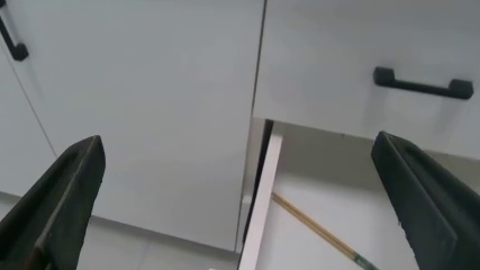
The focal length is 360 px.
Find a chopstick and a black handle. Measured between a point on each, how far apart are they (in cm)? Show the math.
Chopstick: pixel (333, 242), depth ≈ 57.5 cm
Black handle: pixel (423, 83), depth ≈ 38.7 cm
Gap across the image ≈ 21.4 cm
Depth gap = 57.5 − 38.7 = 18.8 cm
Distance = √(gap across the image² + depth gap²) = √(21.4² + 18.8²) = 28.5 cm
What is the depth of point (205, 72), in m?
0.45
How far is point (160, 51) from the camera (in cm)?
44.0
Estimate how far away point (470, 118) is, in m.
0.41
